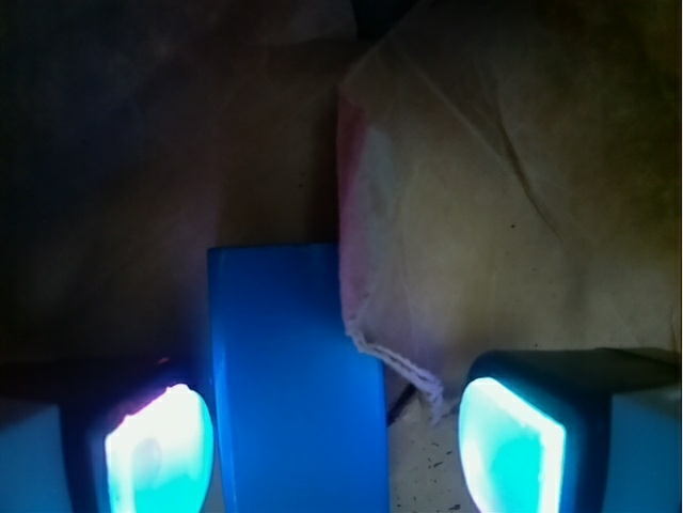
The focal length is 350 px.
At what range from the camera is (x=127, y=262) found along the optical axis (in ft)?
0.350

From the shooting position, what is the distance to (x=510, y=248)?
0.347 ft

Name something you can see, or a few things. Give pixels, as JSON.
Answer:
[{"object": "blue block", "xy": [295, 373]}]

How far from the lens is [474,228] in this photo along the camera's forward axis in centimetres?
10.5

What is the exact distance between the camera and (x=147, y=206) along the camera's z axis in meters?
0.107

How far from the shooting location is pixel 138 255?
0.107m
